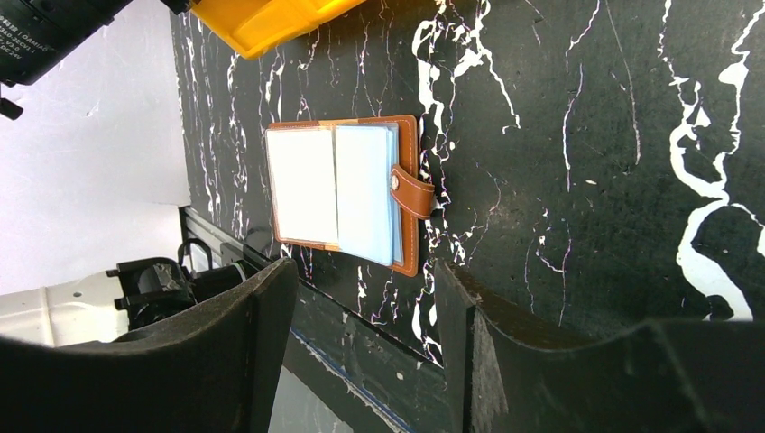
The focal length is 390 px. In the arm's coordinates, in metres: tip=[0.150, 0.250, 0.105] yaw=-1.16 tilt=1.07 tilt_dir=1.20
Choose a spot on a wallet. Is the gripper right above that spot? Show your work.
Wallet: at (352, 198)
Where the gripper would land: (505, 230)
Error right in the image ≈ -0.119 m
Error up in the image ≈ 0.004 m
Image right, in the arm's axes = (cos(yaw), sin(yaw)) = (cos(-1.16), sin(-1.16)) = (0.399, -0.917)
Image up, in the arm's axes = (-sin(yaw), cos(yaw)) = (0.917, 0.399)
Move = error right * image right + error up * image up = -0.119 * (0.399, -0.917) + 0.004 * (0.917, 0.399) = (-0.044, 0.111) m
Goal = tip + move = (0.150, 0.250) + (-0.044, 0.111) = (0.106, 0.361) m
Length of the move = sqrt((-0.044)^2 + 0.111^2) = 0.119 m
Lined up (within 0.02 m)? 0.119 >= 0.02, so no
